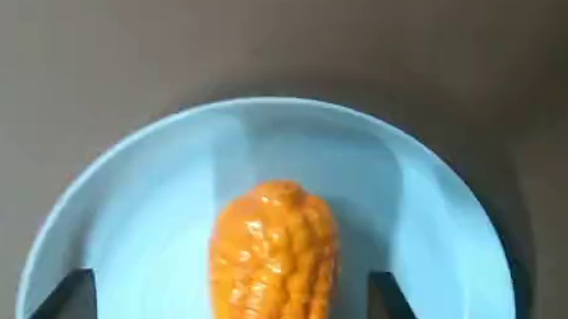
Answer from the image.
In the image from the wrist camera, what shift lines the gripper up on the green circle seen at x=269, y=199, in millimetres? can't see any green circle
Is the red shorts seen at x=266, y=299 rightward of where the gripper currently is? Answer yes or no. red shorts not visible
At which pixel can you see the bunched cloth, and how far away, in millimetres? not visible
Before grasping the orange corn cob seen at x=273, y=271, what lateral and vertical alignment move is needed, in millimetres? right by 12 millimetres, then up by 3 millimetres
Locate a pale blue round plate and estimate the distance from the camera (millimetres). x=139, y=220, 191 millimetres
